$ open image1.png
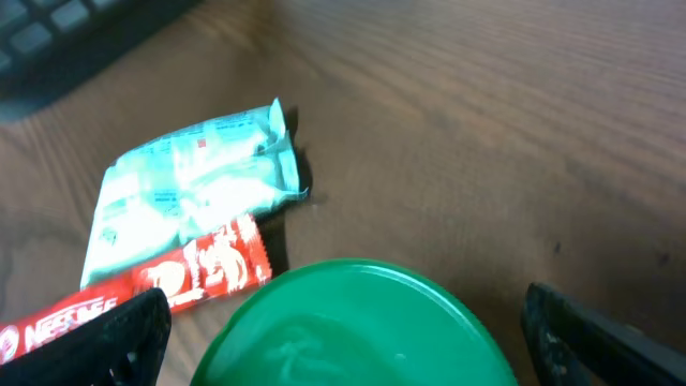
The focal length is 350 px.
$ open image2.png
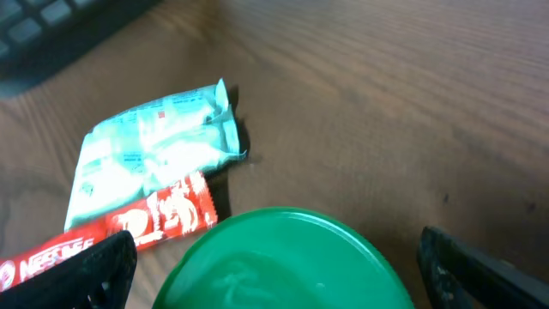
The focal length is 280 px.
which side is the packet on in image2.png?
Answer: Left.
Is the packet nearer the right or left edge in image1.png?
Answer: Left.
